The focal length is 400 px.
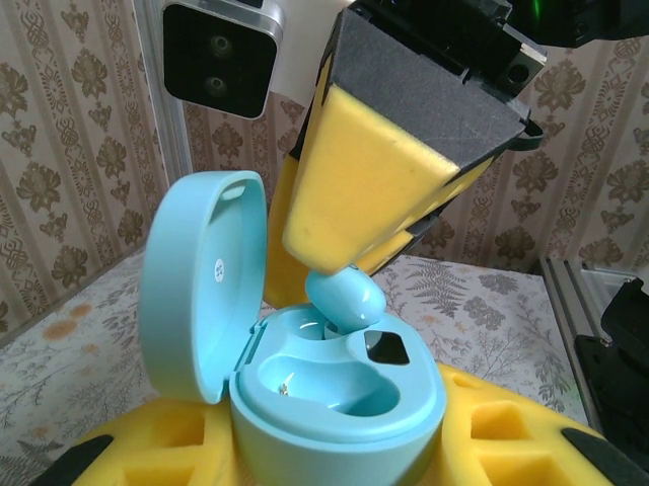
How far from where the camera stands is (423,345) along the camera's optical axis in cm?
8.3

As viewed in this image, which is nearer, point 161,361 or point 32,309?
point 161,361

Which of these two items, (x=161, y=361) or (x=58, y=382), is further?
(x=58, y=382)

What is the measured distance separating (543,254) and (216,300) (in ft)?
2.463

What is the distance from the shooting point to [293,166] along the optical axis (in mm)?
140

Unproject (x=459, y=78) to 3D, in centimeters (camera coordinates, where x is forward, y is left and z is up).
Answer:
(11.7, -3.9, 4.9)

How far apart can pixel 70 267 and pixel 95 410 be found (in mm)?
299

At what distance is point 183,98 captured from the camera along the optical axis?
0.164 meters

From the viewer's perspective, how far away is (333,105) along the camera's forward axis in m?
0.087

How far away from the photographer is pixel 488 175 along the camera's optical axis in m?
0.669

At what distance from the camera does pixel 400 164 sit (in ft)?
0.286

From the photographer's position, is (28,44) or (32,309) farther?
(32,309)

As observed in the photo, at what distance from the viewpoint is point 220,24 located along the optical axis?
139mm

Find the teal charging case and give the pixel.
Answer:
(335, 406)

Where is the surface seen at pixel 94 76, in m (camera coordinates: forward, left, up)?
(0.621, 0.370, 0.266)

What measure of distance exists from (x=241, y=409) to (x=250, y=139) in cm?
75.4

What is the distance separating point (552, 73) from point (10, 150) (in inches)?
29.99

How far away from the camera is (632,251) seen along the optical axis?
2.167 feet
